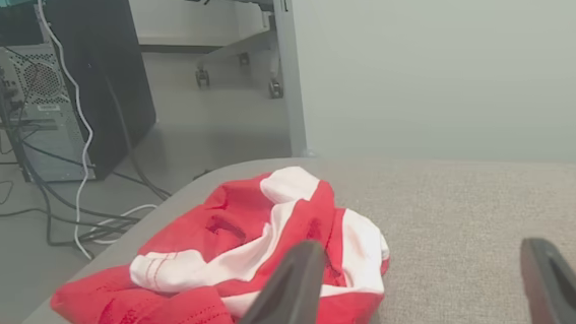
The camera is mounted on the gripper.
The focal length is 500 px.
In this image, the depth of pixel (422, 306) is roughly 0.278 m.
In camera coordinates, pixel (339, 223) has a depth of 0.307 m.
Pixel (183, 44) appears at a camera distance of 3.025 m.
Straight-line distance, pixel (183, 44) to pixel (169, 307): 2.912 m.
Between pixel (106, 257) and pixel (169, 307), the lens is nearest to pixel (169, 307).
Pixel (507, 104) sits 0.723 m from the camera.
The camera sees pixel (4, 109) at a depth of 1.380 m.
